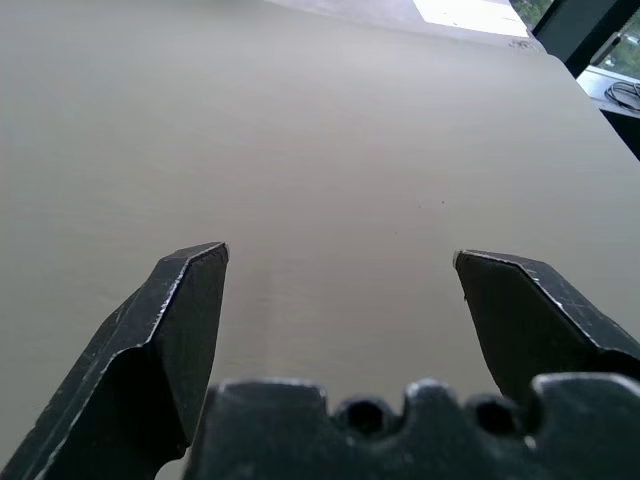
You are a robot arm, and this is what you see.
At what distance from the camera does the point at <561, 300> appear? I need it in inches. About 2.7in
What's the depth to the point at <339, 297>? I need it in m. About 0.152m
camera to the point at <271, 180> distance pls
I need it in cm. About 19.4cm
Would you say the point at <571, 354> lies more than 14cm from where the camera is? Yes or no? No
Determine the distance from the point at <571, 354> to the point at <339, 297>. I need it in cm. About 9.5cm
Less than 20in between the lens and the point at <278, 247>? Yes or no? Yes
